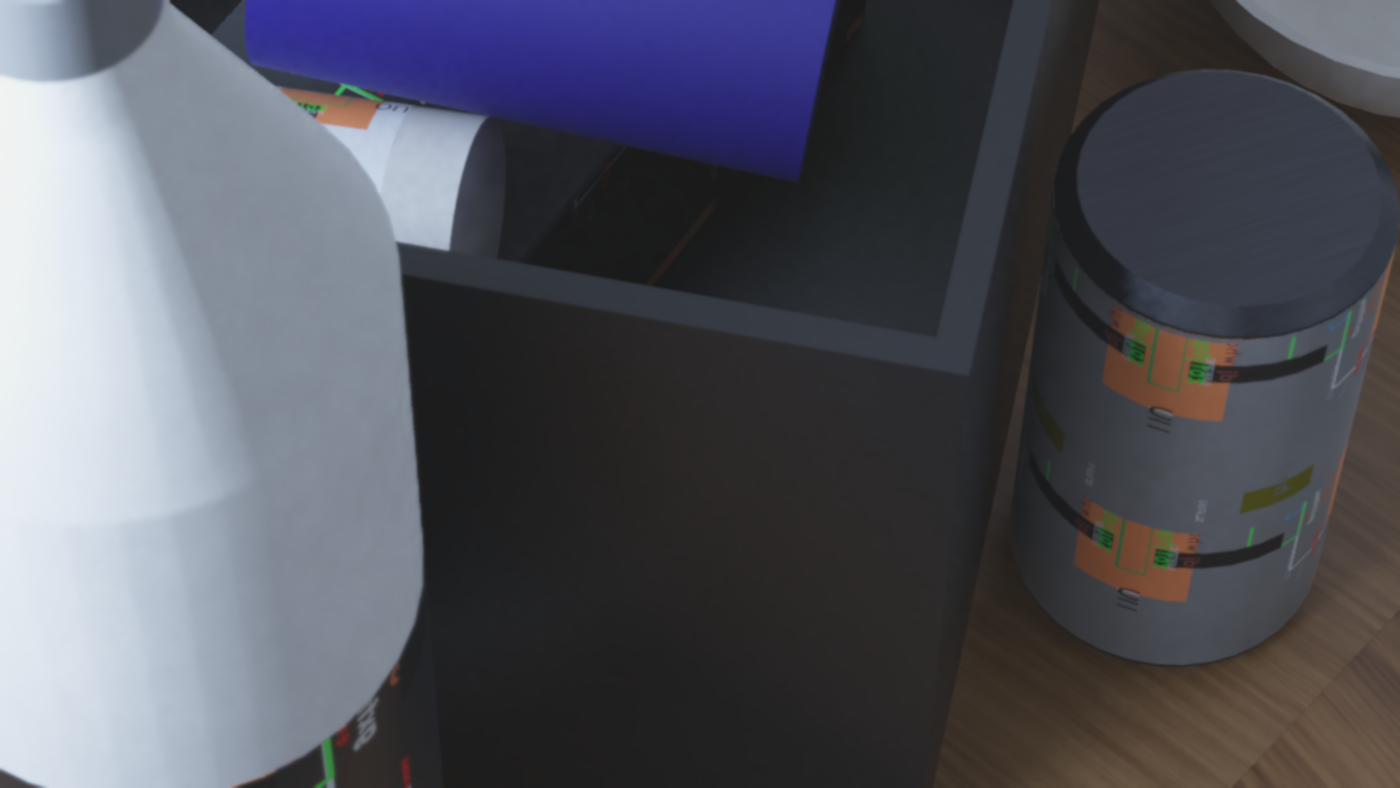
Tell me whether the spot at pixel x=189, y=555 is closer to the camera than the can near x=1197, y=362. yes
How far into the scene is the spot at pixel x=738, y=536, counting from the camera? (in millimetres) 707 mm
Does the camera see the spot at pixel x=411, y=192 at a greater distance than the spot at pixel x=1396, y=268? no
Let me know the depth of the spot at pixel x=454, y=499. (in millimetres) 717 mm
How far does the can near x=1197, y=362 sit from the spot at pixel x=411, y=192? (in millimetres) 155 mm
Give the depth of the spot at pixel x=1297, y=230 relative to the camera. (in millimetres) 735 mm
